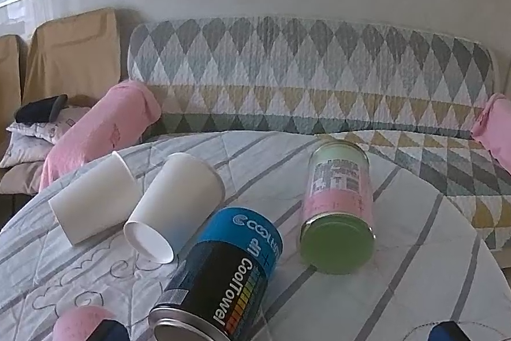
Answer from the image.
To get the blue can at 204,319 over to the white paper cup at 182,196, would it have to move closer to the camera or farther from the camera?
Farther

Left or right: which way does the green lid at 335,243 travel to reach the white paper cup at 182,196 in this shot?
Left

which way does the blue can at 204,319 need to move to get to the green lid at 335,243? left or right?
Right

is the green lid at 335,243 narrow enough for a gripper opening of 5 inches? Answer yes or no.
Yes

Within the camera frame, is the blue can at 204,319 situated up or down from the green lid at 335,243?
Down

